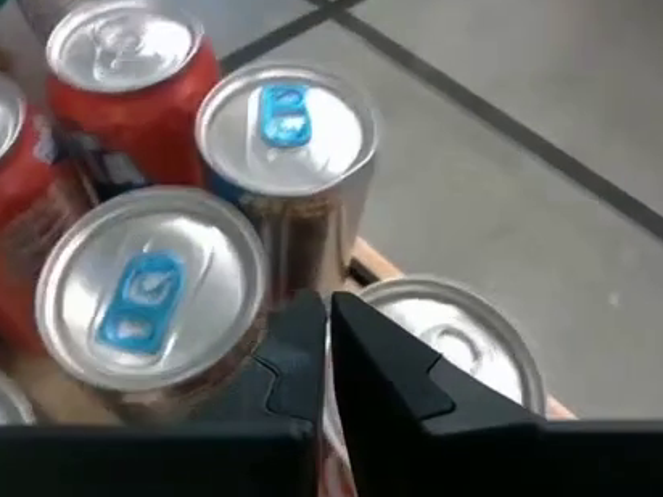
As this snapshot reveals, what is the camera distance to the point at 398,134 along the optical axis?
159.0cm

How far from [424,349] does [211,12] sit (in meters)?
1.988

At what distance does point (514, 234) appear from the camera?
1429 mm

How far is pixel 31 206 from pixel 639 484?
171mm

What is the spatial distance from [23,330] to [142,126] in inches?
4.05

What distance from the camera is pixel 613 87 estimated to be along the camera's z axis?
176.4cm

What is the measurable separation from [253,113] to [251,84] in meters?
0.012

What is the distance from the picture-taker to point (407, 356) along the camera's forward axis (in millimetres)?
76

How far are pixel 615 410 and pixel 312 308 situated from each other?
129.9 cm

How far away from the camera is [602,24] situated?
1.933m

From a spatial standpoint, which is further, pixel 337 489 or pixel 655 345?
pixel 655 345

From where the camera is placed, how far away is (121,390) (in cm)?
10.7

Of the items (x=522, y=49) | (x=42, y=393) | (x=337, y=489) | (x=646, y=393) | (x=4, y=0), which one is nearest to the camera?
(x=337, y=489)

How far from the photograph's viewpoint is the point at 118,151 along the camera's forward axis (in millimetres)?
182

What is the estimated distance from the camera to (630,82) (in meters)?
1.778

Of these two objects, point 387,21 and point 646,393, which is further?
point 387,21

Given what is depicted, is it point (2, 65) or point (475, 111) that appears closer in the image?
point (2, 65)

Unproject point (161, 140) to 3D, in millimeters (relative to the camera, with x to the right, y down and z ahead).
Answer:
(-61, -39, 182)

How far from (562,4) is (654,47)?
0.352m

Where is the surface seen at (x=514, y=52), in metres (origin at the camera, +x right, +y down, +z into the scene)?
(0.624, -0.676, 1.822)

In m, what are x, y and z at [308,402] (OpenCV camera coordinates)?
(-0.003, 0.018, 0.063)

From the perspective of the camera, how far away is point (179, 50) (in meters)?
0.180

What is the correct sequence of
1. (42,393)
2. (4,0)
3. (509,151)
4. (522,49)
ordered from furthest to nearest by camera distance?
(522,49)
(509,151)
(42,393)
(4,0)
